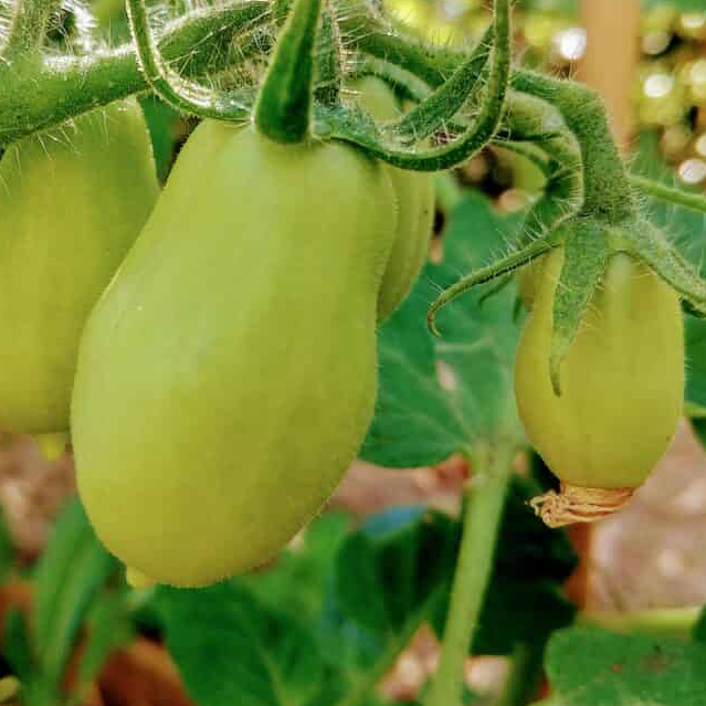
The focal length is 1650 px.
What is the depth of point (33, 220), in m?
0.25
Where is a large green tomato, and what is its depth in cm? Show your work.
Position in the image: (232, 356)
Edge pixels: (157, 580), (309, 143)
Span in the image = √((309 - 157)² + (580 - 143)²) = 463 px
Physical span ≈ 6.2 cm
Depth = focal length × physical span / span in the image = 1650 × 6.2 / 463 = 22.1 cm
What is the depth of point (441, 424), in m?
0.35
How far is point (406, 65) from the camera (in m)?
0.26
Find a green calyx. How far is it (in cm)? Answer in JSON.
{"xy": [591, 267], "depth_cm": 23.8}
